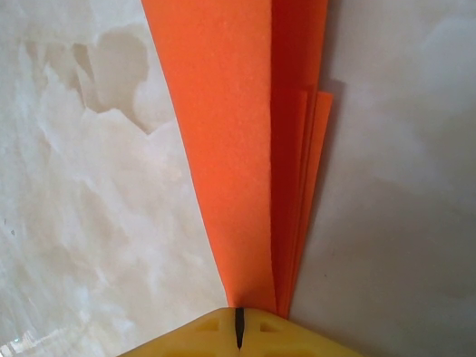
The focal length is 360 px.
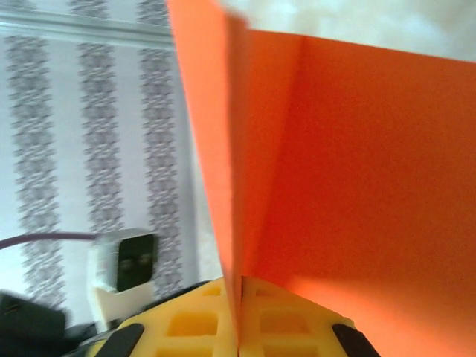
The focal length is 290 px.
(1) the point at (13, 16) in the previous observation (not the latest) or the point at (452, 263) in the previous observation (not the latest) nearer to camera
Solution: the point at (452, 263) in the previous observation (not the latest)
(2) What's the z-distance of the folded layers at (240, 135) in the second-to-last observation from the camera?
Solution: 7.8 centimeters
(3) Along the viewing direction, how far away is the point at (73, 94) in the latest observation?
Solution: 66.1 centimeters
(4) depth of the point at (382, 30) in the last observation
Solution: 17.7 centimeters
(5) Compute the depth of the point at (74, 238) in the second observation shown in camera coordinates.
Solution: 66.5 centimeters
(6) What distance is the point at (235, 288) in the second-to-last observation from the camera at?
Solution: 9.0 centimeters
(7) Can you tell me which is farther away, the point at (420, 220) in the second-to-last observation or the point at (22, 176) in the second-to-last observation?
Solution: the point at (22, 176) in the second-to-last observation
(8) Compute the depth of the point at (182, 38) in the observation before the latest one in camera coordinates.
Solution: 8.3 centimeters
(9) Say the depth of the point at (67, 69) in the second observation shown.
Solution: 65.6 centimeters
